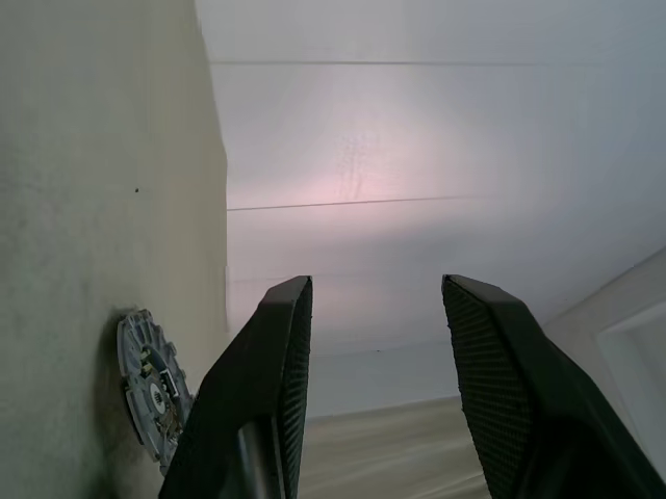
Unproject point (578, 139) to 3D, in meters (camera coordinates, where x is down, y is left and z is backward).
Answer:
(-0.263, -0.557, -0.920)

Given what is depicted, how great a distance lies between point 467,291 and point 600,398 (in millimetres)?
32

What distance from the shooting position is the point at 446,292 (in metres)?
0.106

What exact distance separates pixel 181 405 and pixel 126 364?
68mm

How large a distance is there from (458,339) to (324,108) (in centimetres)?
78.8

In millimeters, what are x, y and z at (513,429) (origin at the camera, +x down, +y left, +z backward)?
(29, -29, -66)

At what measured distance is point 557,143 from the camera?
921 mm

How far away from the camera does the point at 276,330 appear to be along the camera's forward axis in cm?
7.3

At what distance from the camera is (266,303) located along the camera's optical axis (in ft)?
0.268

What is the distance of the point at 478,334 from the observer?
0.264 ft

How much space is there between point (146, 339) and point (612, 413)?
0.603 ft

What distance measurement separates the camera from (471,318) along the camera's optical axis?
0.085 meters

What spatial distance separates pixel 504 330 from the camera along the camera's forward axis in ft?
0.234

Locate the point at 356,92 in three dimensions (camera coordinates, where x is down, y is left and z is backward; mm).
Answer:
(-320, -43, -799)

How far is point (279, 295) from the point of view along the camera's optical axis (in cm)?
8.6

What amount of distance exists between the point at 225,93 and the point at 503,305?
0.807 meters

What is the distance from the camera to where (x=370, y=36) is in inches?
28.66
